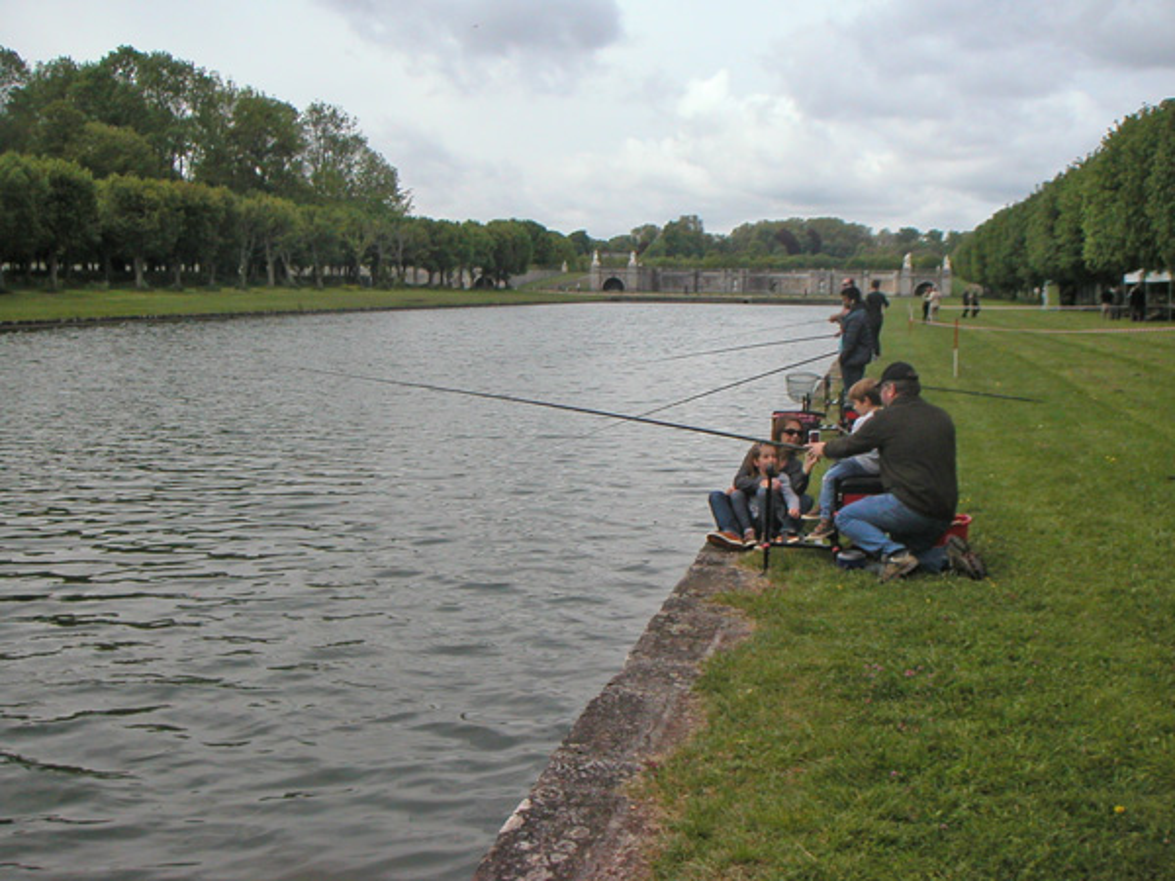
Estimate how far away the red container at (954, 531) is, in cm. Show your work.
Opposite edges: (961, 512), (961, 542)
Actual size ≈ 24.1 cm
Apparent size = 542 − 512 = 30 px
Focal length ≈ 1170 px
Distance from the camera = focal length × actual size ÷ apparent size = 1170 × 24.1 ÷ 30 = 939.9 cm
